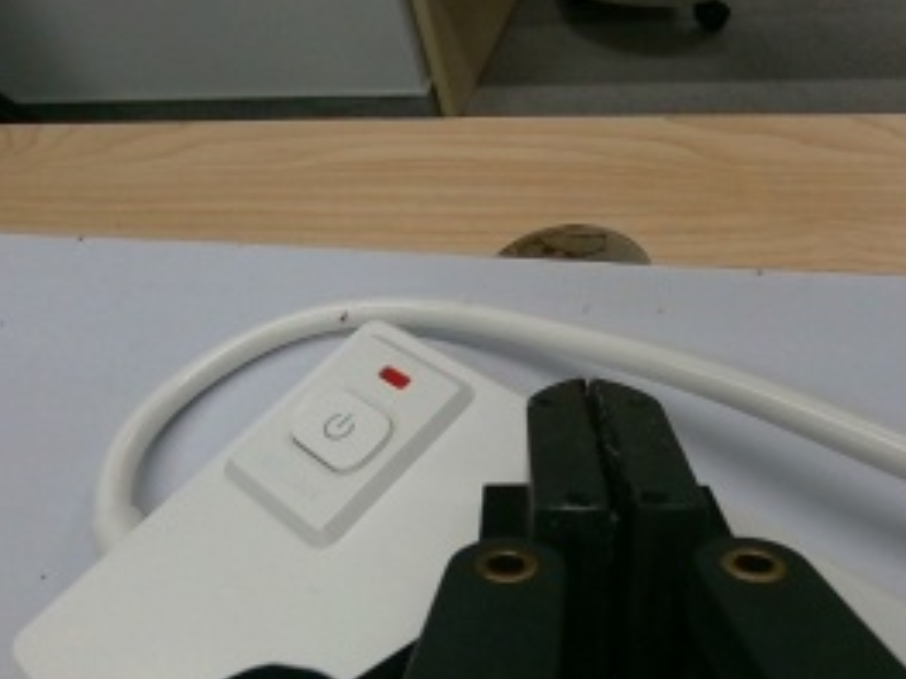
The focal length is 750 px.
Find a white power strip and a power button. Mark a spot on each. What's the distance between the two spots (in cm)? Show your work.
White power strip: pixel (277, 570), depth ≈ 11.7 cm
Power button: pixel (339, 429), depth ≈ 13.0 cm
Difference in the image plane ≈ 2.2 cm
Depth difference = 13.0 − 11.7 = 1.3 cm
Total distance = √(difference in the image plane² + depth difference²) = √(2.2² + 1.3²) = 2.6 cm
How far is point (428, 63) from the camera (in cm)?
133.7
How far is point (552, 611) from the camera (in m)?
0.06
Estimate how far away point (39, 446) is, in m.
0.18
